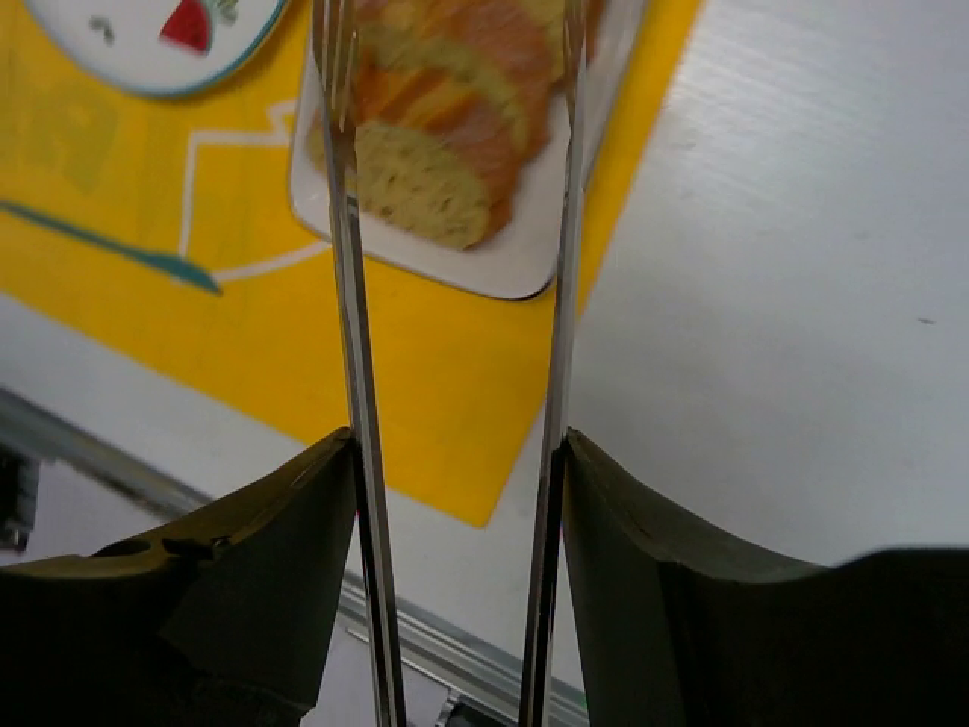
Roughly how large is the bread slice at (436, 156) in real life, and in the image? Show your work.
True size ≈ 7.9 cm
Endpoints: (435, 240), (439, 71)
Size in the image = √((439 - 435)² + (240 - 71)²) = 169 px
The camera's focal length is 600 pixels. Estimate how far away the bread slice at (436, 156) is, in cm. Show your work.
Distance from the camera = focal length · true size / size in the image = 600 · 7.9 / 169 = 28.0 cm
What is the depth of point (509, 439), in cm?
35.9
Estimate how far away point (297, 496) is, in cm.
9.9
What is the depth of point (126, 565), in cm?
6.3
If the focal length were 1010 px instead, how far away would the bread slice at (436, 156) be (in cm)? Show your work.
Distance from the camera = focal length · true size / size in the image = 1010 · 7.9 / 169 = 47.2 cm
